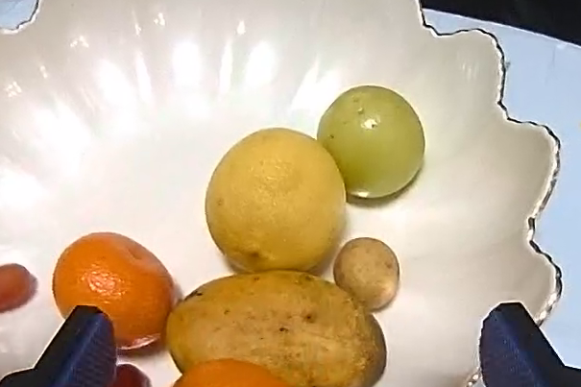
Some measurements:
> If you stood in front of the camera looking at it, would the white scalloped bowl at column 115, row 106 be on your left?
no
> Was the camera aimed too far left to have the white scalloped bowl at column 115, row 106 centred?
no
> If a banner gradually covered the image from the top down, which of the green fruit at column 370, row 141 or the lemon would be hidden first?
the green fruit
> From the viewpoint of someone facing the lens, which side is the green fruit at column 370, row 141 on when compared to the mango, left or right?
left
